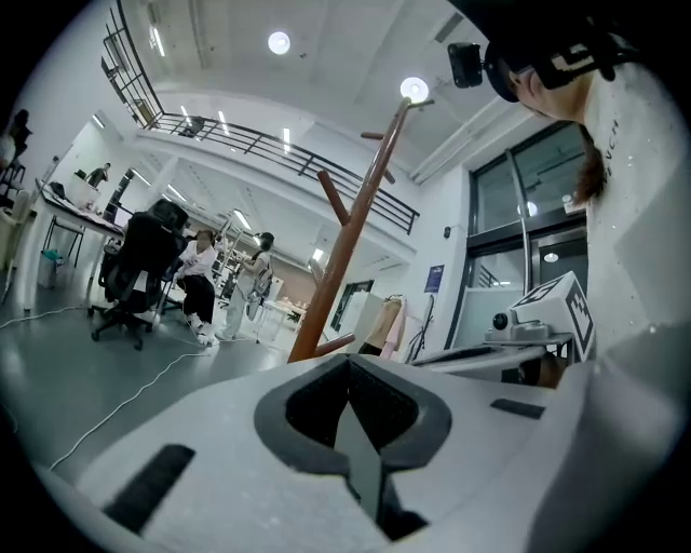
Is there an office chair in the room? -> Yes, there is a black office chair on the left.
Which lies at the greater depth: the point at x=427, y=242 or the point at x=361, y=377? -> The point at x=427, y=242 lies farther out.
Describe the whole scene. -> A fisheye view looks up past a pale gripper at a brown wooden stand with short branches, inside a tall white room with a railed upper level. People, a black office chair and tables are in the background on the left. On the right, someone wearing head-mounted gear leans in near dark-framed windows and a box with a black-and-white marker pattern.
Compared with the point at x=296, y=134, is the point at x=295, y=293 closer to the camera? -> No
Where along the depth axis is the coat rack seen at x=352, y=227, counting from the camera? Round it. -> Estimated at 25cm.
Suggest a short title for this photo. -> Wooden stand in a busy workshop
